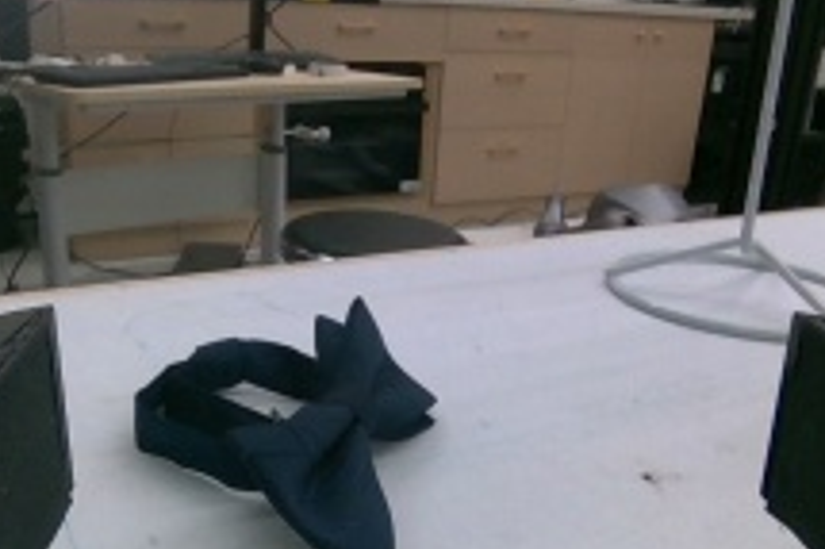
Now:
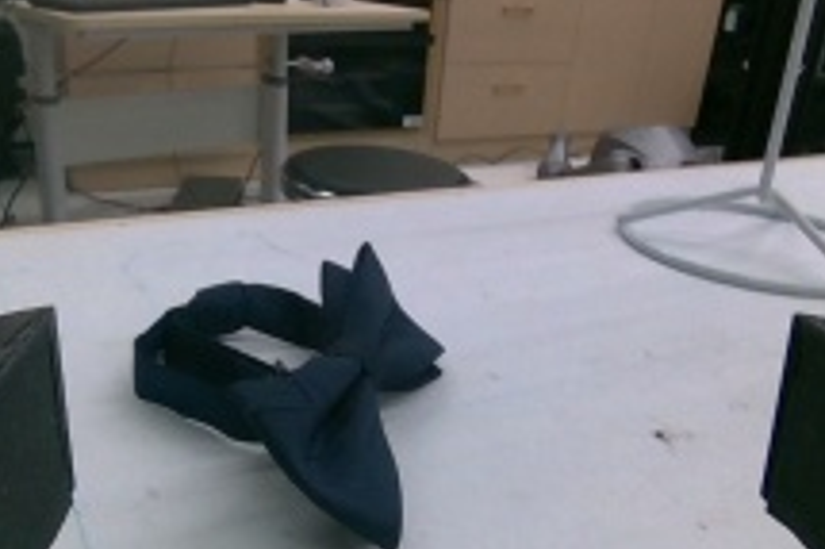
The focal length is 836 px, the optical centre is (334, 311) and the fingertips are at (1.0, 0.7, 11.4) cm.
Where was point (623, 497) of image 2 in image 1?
[612, 536]
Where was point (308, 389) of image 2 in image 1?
[302, 435]
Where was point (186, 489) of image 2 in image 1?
[185, 536]
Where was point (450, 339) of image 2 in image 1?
[443, 390]
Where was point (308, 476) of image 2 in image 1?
[303, 517]
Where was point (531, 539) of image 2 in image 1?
out of view
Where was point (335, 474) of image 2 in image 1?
[329, 515]
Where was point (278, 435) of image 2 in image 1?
[273, 478]
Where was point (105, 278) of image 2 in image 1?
[107, 338]
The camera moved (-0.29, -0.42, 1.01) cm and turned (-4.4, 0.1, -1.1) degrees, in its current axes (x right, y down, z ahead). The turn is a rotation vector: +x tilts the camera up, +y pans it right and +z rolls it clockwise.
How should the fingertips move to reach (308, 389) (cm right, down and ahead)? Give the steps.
In image 1: (302, 435)
Lens distortion: small
With the camera's turn undone = (302, 435) rotated by (4.4, -0.1, 1.1) degrees = (299, 369)
Disparity in y = 369 - 389 = -20 px
Pixels from centre = 369 - 311 = 58 px
Depth = (focal length * move down - pixels from centre * move ahead) / disparity = (836 * (-0.42) - 58 * 1.01) / (-20) = (-351.12 - 58.58) / (-20) = -409.7 / (-20) = 20.5 cm
Right of the camera = (x - centre x) * depth / focal length = (308 - 334) * 20.5 / 836 = -0.6 cm
Down from the camera = (y - centre y) * depth / focal length = (389 - 311) * 20.5 / 836 = 1.9 cm
Offset = (right, down, depth) - fingertips = (-0.6, 1.9, 20.5) - (1.0, 0.7, 11.4) = (-1.6, 1.2, 9.1) cm
Is that point where the fingertips would close? no
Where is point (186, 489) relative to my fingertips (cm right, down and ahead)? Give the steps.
In image 1: (185, 536)
Lens distortion: small
With the camera's turn undone = (185, 536) rotated by (4.4, -0.1, 1.1) degrees = (182, 466)
Disparity in y = 466 - 489 = -23 px
Pixels from centre = 466 - 311 = 155 px
Depth = (focal length * move down - pixels from centre * move ahead) / disparity = (836 * (-0.42) - 155 * 1.01) / (-23) = (-351.12 - 156.55) / (-23) = -507.67 / (-23) = 22.1 cm
Right of the camera = (x - centre x) * depth / focal length = (186 - 334) * 22.1 / 836 = -3.9 cm
Down from the camera = (y - centre y) * depth / focal length = (489 - 311) * 22.1 / 836 = 4.7 cm
Offset = (right, down, depth) - fingertips = (-3.9, 4.7, 22.1) - (1.0, 0.7, 11.4) = (-4.9, 4.0, 10.7) cm
Is that point where the fingertips would close? no
